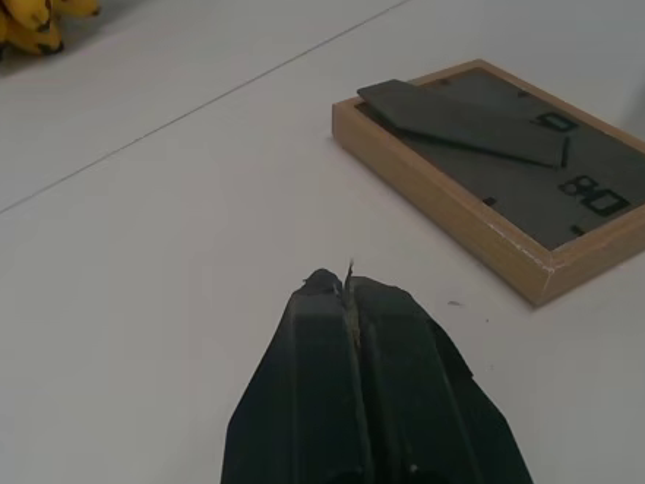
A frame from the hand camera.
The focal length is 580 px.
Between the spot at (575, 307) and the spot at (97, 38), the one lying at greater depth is the spot at (97, 38).
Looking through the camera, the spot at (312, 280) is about 9.1 cm away.
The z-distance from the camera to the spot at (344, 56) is 44.5 cm.
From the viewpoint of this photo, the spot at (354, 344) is 7.4 cm away.
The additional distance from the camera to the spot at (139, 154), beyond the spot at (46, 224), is 4.8 cm.
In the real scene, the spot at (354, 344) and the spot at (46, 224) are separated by 27.2 cm, point to point.
